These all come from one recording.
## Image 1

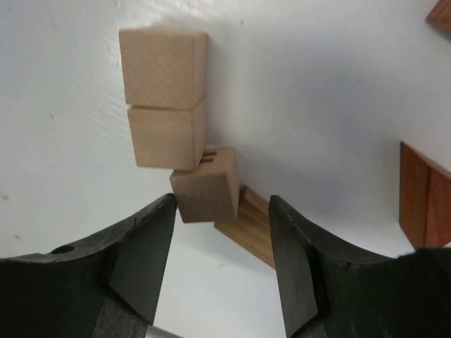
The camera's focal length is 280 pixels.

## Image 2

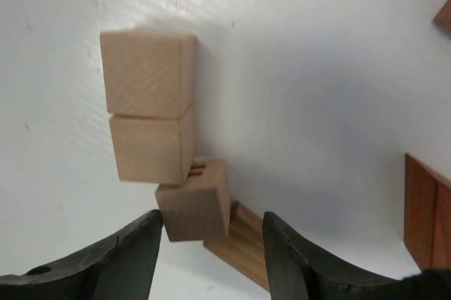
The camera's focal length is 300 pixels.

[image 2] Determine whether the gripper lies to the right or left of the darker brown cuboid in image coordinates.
left
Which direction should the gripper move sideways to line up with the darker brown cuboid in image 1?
right
